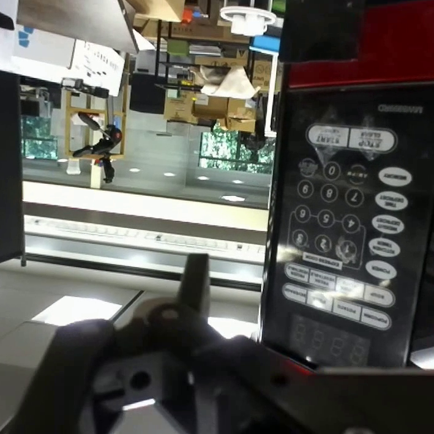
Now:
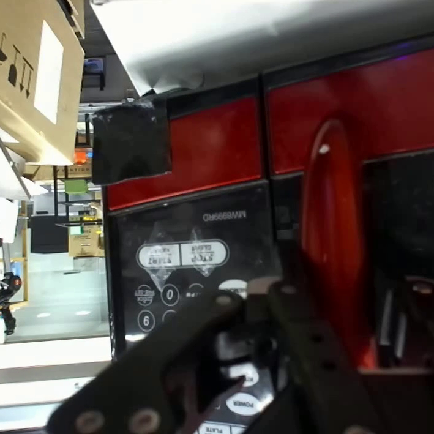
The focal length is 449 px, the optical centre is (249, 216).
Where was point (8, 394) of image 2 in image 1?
[101, 233]
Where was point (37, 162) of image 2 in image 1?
[146, 14]
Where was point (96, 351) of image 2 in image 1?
[180, 211]
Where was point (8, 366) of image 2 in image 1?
[102, 210]
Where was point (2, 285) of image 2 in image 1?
[104, 136]
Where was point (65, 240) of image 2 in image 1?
[162, 102]
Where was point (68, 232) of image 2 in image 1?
[165, 95]
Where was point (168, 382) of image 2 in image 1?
on the gripper
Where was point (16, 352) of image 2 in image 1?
[109, 199]
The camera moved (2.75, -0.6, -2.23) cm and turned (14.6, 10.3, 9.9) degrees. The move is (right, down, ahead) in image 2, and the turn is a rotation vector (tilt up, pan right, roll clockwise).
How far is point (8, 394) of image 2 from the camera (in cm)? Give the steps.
Match in image 1: (101, 233)
Lens distortion: small
With the camera's turn undone = (101, 233) rotated by (-14.6, -10.3, -9.9) degrees = (10, 395)
Disparity in x = 10 − 8 = 2 px, too small to triangulate
Estimated depth ≈ 395.4 cm
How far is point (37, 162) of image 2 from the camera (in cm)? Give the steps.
Match in image 1: (146, 14)
Lens distortion: small
With the camera's turn undone = (146, 14) rotated by (-14.6, -10.3, -9.9) degrees = (44, 158)
Disparity in x = 44 − 37 = 7 px, too small to triangulate
Estimated depth ≈ 121.0 cm
